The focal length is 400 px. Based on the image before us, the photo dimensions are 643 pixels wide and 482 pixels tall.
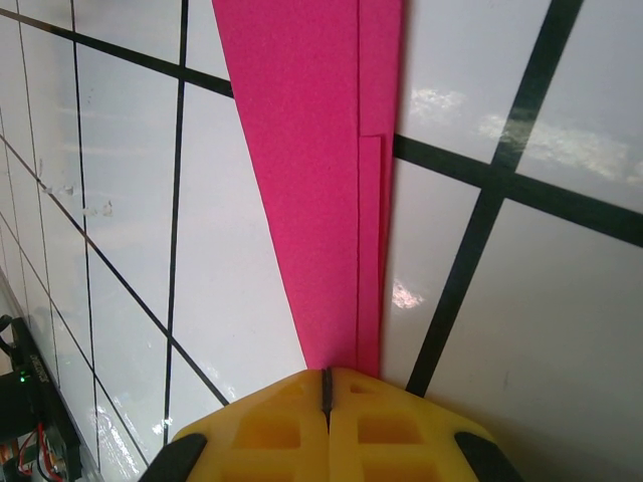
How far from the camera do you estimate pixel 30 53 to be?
23.1cm

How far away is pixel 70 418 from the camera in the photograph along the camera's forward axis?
1.167 feet

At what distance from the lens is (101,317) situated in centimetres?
22.5

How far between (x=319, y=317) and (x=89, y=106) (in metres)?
0.159

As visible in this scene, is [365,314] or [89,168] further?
[89,168]

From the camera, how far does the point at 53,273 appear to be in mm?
293

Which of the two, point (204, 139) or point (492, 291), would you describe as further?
point (204, 139)

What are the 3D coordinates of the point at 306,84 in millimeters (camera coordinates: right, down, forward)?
(-3, -33, 81)

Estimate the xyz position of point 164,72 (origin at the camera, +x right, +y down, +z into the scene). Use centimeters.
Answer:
(-5.0, -5.5, 12.7)

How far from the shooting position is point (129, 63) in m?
0.143

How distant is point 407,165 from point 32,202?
0.332 meters

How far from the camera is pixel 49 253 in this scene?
0.292m

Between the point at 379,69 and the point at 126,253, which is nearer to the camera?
the point at 379,69

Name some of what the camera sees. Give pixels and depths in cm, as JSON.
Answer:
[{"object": "paper", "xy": [311, 151], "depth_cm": 8.3}]

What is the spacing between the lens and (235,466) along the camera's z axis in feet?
0.189

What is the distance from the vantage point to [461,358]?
2.79 inches

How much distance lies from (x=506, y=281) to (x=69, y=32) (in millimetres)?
212

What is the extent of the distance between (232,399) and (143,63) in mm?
119
